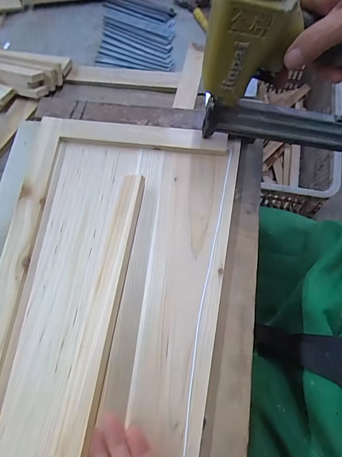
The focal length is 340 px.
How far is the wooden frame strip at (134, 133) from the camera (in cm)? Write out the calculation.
Edge pixels: (41, 124), (227, 142)
Real size ≈ 22.7 cm
Size in pixels = √((227 - 41)² + (142 - 124)²) = 187 px
Depth = focal length × real size / size in pixels = 340 × 22.7 / 187 = 41.3 cm
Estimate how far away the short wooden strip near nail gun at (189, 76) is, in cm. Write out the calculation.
Edge pixels: (198, 45), (182, 109)
Real size ≈ 8.8 cm
Size in pixels = √((198 - 182)² + (109 - 45)²) = 66 px
Depth = focal length × real size / size in pixels = 340 × 8.8 / 66 = 45.3 cm
